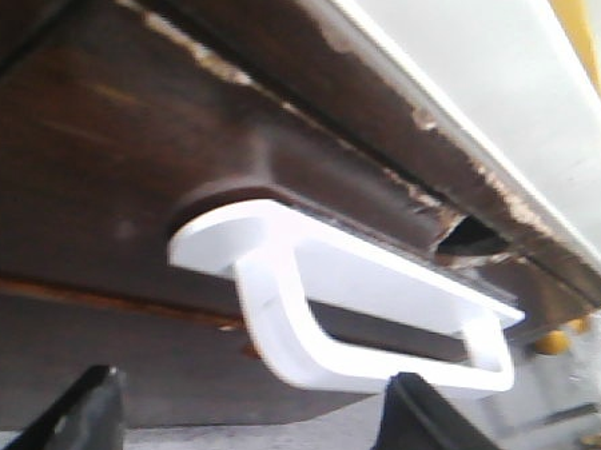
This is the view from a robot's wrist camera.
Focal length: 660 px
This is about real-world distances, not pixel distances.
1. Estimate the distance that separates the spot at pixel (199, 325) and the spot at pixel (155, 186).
8.4 centimetres
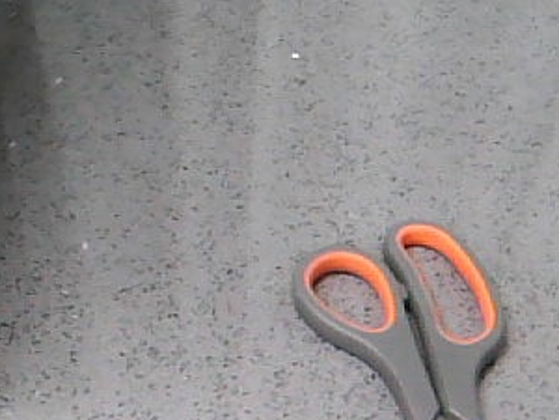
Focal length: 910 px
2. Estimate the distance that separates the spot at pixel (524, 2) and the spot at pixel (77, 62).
25.6 centimetres
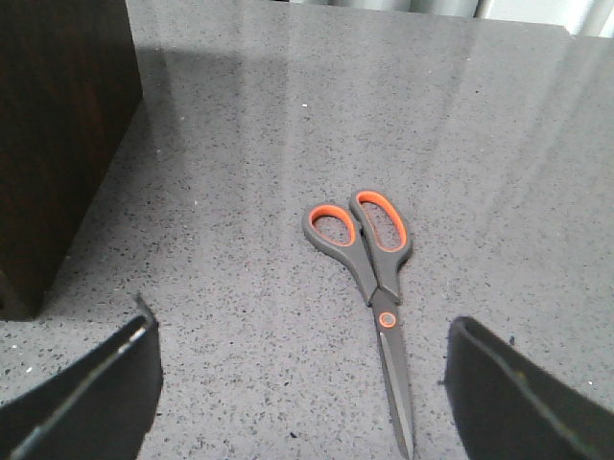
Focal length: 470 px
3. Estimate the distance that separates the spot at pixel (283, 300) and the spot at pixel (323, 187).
11.8 centimetres
